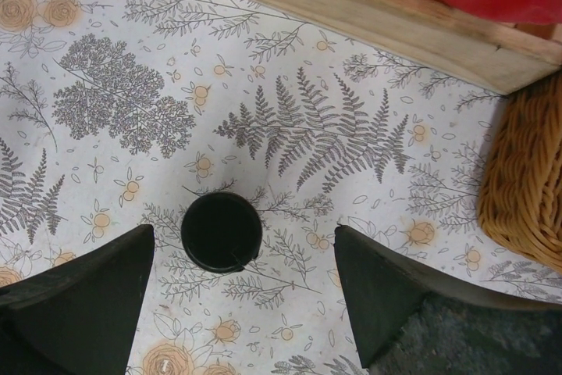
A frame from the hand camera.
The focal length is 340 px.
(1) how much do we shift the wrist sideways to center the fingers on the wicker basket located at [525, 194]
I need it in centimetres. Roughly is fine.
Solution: Best guess: 18 centimetres to the right.
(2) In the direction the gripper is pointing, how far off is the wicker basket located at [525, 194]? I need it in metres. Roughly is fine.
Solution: Around 0.05 metres forward.
